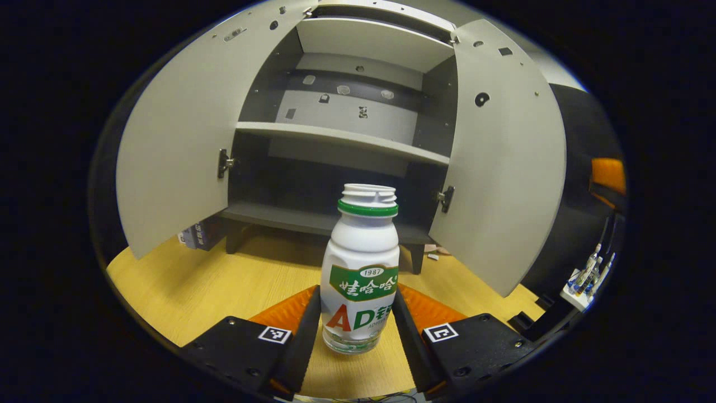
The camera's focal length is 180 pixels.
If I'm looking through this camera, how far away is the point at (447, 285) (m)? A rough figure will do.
0.39

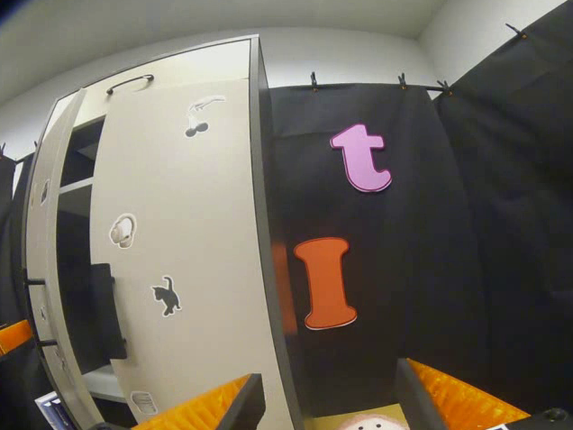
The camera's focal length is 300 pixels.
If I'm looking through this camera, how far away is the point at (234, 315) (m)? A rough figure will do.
0.38

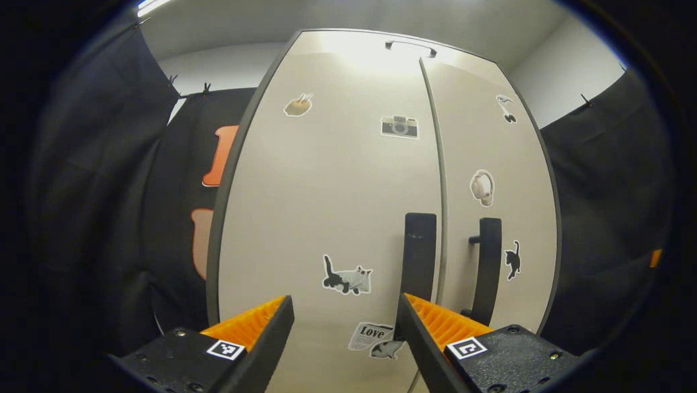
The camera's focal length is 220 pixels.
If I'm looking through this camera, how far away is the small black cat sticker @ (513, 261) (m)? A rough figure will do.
0.19

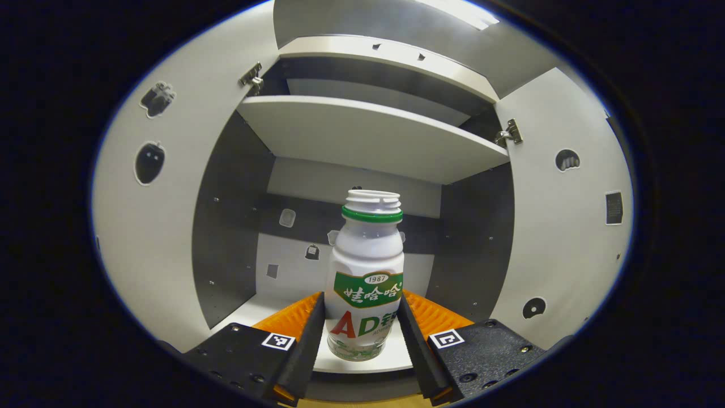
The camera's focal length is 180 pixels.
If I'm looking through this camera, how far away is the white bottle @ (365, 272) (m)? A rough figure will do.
0.10

